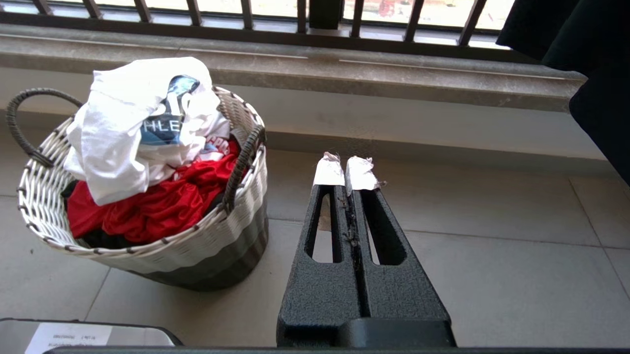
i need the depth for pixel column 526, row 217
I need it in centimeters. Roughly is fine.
Maybe 83 centimeters.
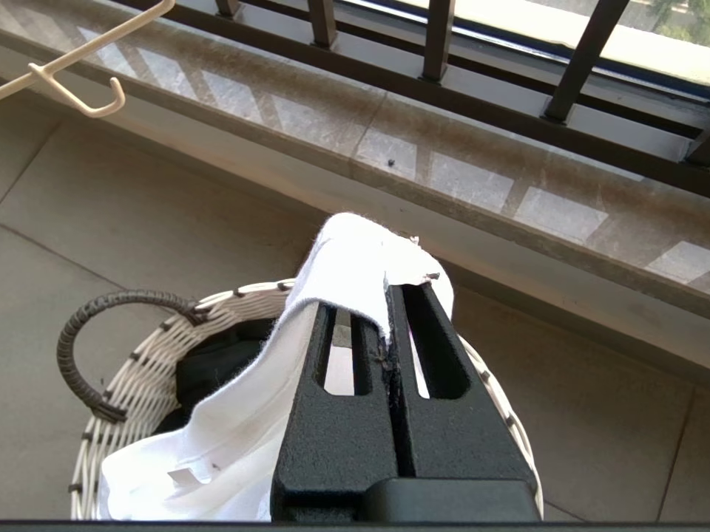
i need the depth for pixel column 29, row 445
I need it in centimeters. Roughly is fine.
Maybe 74 centimeters.
